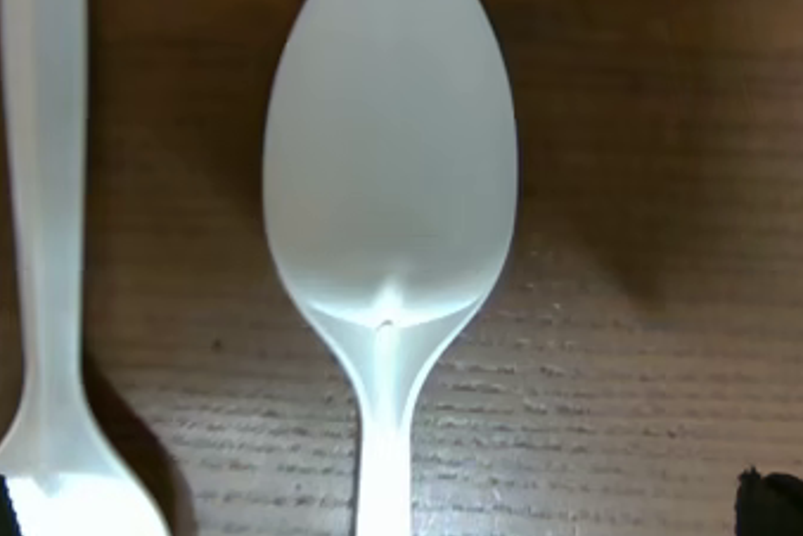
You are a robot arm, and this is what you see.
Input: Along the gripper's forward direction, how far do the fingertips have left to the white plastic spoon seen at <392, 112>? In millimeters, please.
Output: It's 41 millimeters.
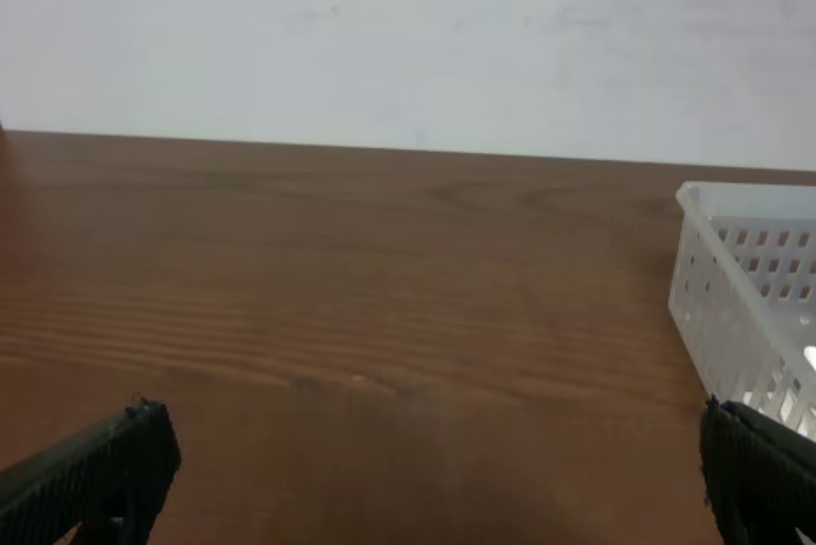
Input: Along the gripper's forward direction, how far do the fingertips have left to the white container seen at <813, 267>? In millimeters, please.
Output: It's 263 millimeters.
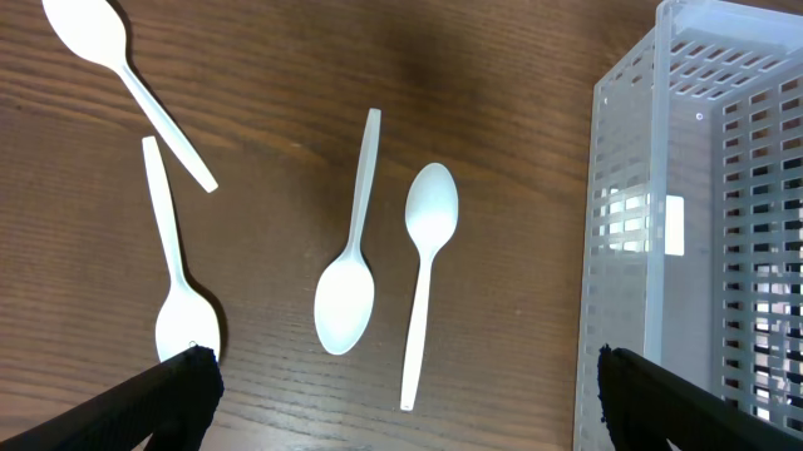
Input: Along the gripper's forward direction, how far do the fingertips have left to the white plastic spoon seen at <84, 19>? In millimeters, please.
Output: It's 232 millimeters.
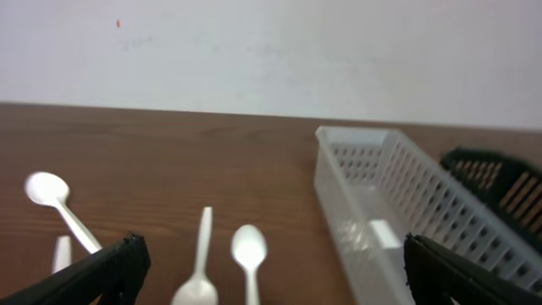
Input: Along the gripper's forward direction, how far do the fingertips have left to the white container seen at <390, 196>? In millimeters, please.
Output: It's 266 millimeters.
